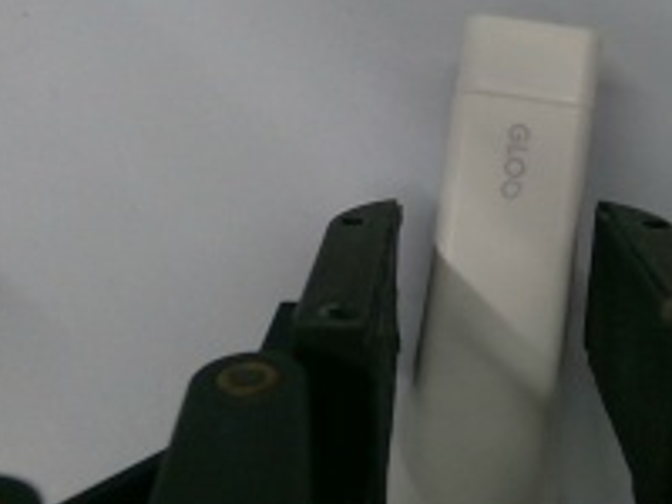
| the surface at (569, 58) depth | 9.8 centimeters |
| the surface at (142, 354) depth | 12.6 centimeters |
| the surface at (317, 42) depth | 12.4 centimeters |
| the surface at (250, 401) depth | 6.6 centimeters |
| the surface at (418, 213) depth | 12.1 centimeters |
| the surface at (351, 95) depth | 12.3 centimeters |
